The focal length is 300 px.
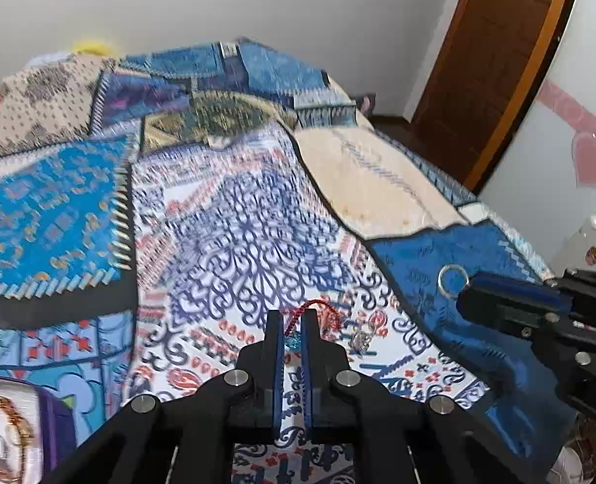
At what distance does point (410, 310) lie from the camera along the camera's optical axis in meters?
0.172

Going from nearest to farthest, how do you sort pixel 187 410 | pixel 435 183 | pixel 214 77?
pixel 187 410 < pixel 435 183 < pixel 214 77

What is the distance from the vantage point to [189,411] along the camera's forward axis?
65 mm

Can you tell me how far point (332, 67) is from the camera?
1.562m

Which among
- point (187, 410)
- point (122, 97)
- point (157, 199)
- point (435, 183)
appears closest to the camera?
point (187, 410)

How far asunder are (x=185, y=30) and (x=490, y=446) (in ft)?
5.008

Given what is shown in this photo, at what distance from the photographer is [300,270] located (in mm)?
176

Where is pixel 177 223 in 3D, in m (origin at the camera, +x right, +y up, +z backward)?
(-0.091, 0.014, -0.215)

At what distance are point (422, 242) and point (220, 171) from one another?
17.6cm

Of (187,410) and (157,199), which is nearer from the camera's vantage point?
(187,410)

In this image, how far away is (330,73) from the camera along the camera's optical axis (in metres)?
1.592

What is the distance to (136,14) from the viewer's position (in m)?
0.875

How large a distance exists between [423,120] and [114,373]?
2305mm

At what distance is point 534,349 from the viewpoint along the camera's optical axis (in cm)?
9.1

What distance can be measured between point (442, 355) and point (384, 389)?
93 mm

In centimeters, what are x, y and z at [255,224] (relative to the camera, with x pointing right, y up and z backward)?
(-2.7, 1.1, -18.7)

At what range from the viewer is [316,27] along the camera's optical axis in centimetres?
131.1

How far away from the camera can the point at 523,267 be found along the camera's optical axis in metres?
0.252

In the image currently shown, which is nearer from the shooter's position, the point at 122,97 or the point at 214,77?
the point at 122,97

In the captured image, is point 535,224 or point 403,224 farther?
point 535,224

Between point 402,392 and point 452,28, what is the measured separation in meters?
2.281

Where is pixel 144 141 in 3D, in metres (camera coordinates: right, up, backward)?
(-0.198, 0.131, -0.341)

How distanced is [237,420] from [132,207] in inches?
8.62
